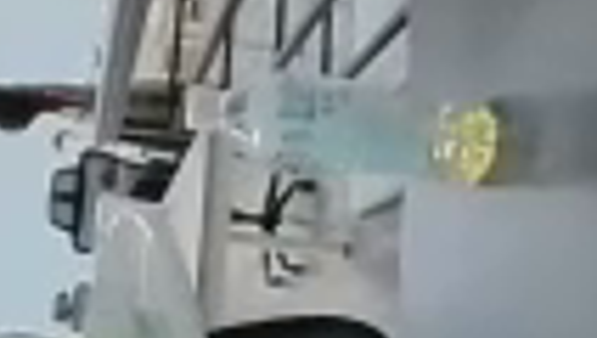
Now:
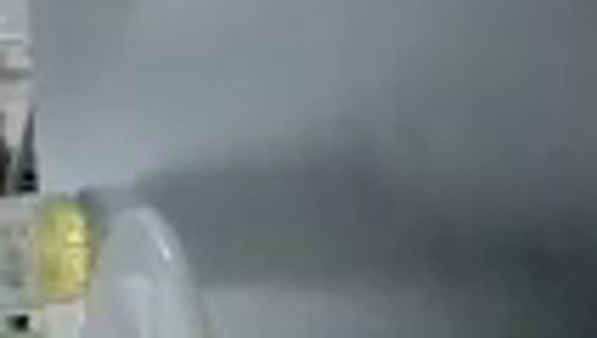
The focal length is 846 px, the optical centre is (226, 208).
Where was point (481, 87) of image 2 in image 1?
out of view
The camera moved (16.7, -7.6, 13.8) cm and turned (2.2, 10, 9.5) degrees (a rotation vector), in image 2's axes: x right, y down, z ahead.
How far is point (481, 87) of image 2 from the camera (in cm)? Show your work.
Match in image 1: out of view, so can't triangulate
Depth by eye ≈ 14.3 cm
